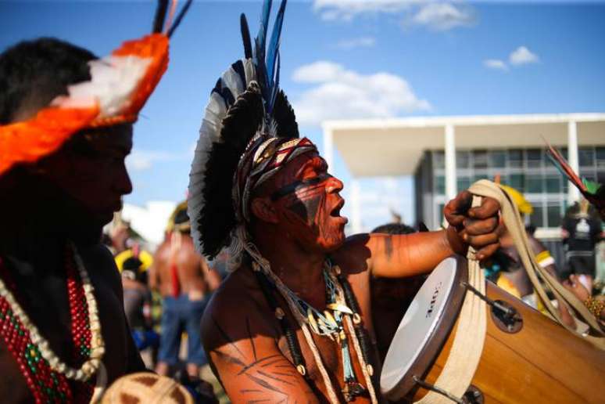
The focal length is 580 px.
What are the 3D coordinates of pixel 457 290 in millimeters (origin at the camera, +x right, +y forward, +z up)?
(570, 2133, -323)

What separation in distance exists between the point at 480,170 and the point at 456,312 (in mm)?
17045

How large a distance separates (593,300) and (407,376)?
1.73 meters

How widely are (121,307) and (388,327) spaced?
58.3 inches

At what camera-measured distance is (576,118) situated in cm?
1539

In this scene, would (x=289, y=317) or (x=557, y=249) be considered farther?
(x=557, y=249)

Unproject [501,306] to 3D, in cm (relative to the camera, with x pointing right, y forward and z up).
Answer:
(73, 212, -38)

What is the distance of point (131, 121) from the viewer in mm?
1508

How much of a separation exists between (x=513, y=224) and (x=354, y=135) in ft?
49.5

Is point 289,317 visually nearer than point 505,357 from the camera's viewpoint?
No

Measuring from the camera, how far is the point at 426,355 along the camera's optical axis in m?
2.07

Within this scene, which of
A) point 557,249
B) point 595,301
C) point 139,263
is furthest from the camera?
point 557,249

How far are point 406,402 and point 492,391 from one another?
56cm

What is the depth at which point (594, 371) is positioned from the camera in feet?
6.60

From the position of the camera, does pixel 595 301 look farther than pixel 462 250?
Yes

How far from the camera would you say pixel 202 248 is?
8.85ft

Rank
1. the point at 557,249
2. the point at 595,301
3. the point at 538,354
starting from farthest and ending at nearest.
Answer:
the point at 557,249, the point at 595,301, the point at 538,354

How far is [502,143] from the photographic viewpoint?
17.8 metres

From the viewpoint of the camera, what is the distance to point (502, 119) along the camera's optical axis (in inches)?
613

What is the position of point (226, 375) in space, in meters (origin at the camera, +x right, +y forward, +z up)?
(-0.30, 2.31, -0.69)

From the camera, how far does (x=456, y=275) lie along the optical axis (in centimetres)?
218

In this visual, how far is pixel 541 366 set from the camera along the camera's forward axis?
2.02 meters

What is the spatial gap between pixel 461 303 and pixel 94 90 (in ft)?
4.73
